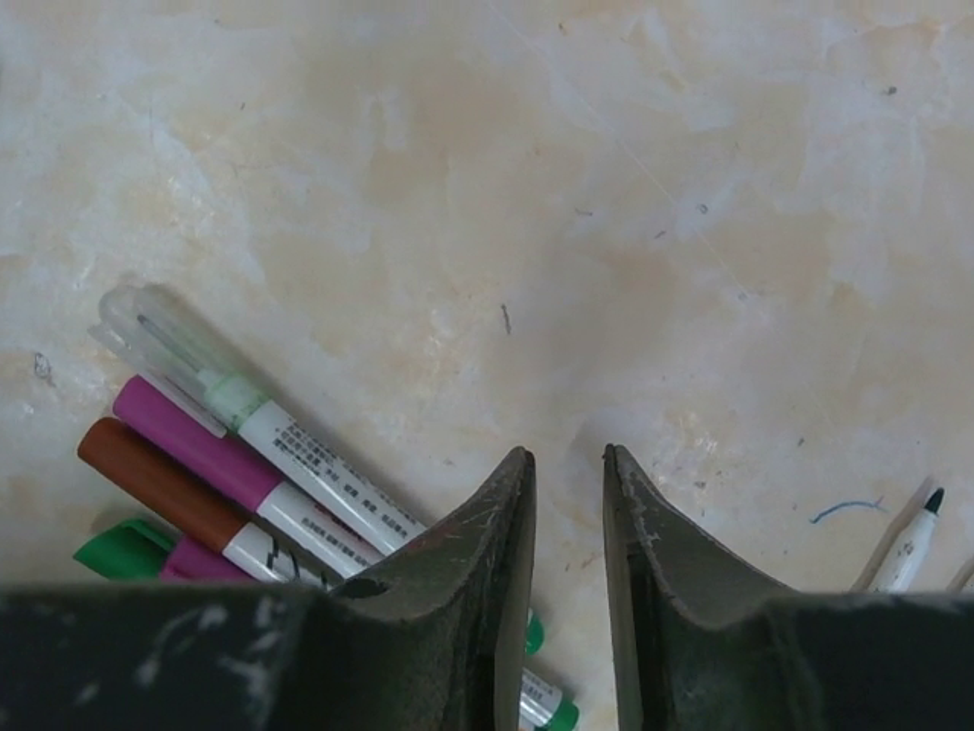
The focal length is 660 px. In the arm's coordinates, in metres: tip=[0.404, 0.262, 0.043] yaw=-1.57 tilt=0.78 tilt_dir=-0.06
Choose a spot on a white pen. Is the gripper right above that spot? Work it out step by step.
White pen: at (907, 552)
Where the gripper would land: (567, 441)
Offset right in the picture ~ 0.090 m
Offset up in the picture ~ -0.030 m
Picture right, in the arm's axes = (cos(yaw), sin(yaw)) = (cos(-1.57), sin(-1.57)) = (0.001, -1.000)
Picture up, in the arm's axes = (-sin(yaw), cos(yaw)) = (1.000, 0.001)
Move = offset right * picture right + offset up * picture up = 0.090 * (0.001, -1.000) + (-0.030) * (1.000, 0.001) = (-0.030, -0.090) m
New position = tip + move = (0.404, 0.262) + (-0.030, -0.090) = (0.374, 0.172) m
Length of the move = sqrt((-0.030)**2 + (-0.090)**2) = 0.095 m
Lined up (within 0.02 m)? 0.095 >= 0.02, so no
